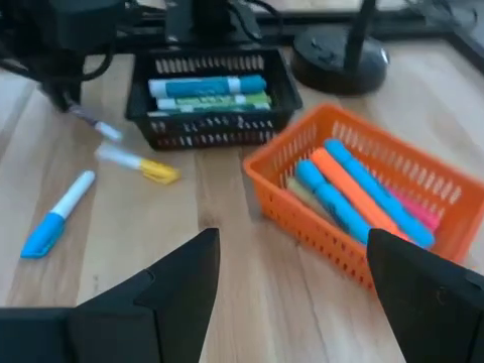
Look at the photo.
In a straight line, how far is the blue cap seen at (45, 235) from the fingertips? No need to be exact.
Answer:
222 millimetres
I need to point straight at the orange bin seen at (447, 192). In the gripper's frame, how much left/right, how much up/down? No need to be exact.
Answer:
right by 132 millimetres; down by 40 millimetres
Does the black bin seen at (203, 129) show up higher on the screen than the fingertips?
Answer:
yes
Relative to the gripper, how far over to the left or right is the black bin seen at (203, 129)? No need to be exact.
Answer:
left by 67 millimetres
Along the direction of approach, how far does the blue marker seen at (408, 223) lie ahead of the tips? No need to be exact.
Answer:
117 millimetres
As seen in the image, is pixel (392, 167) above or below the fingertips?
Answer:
above
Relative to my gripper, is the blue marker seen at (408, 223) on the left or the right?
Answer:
right
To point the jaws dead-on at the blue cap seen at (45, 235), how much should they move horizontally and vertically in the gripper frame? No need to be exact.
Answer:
left by 175 millimetres; down by 67 millimetres
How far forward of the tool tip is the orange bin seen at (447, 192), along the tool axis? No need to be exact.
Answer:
140 millimetres
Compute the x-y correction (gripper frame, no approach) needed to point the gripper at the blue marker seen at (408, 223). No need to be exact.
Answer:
right by 95 millimetres; down by 56 millimetres
